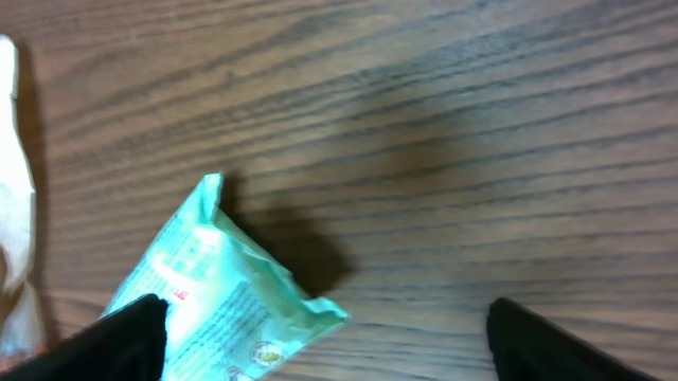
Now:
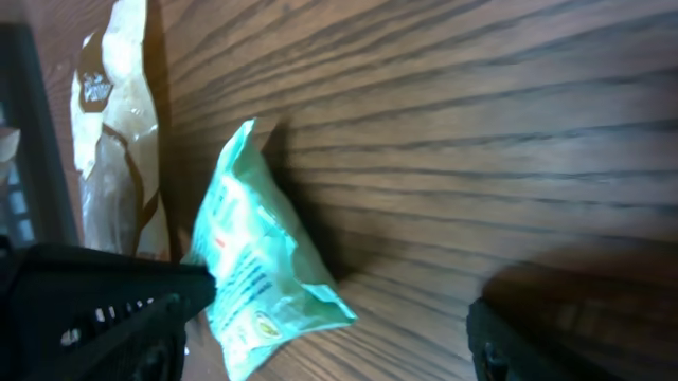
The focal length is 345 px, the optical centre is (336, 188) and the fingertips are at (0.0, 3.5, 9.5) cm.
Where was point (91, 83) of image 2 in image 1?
out of view
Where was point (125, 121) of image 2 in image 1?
out of view
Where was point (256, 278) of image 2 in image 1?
[254, 312]
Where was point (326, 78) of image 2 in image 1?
[276, 134]
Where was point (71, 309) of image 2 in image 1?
out of view
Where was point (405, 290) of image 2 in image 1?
[366, 293]
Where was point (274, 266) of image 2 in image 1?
[270, 295]
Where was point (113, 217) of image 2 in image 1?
out of view
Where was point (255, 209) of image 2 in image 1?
[241, 250]
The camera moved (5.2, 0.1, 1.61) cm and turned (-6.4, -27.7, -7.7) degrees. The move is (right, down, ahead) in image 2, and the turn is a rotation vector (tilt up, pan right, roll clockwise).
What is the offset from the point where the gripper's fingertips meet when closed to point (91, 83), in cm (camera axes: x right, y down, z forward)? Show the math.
In image 1: out of view, so can't triangulate
Depth by eye ≈ 23.1 cm
Right of the camera ≈ -16.6 cm
Down from the camera ≈ -7.2 cm
From the fingertips = (right, down, depth) - fingertips = (-16.6, -7.2, 23.1) - (0.0, 3.5, 9.5) = (-16.6, -10.7, 13.6) cm
Is that point where the fingertips would close? no
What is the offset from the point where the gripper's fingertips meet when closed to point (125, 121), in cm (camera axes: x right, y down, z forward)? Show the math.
In image 1: out of view, so can't triangulate
Depth by eye ≈ 20.3 cm
Right of the camera = (x - centre x) * depth / focal length = (125 - 336) * 20.3 / 345 = -12.4 cm
Down from the camera = (y - centre y) * depth / focal length = (121 - 188) * 20.3 / 345 = -3.9 cm
From the fingertips = (right, down, depth) - fingertips = (-12.4, -3.9, 20.3) - (0.0, 3.5, 9.5) = (-12.4, -7.4, 10.8) cm
Is that point where the fingertips would close? no
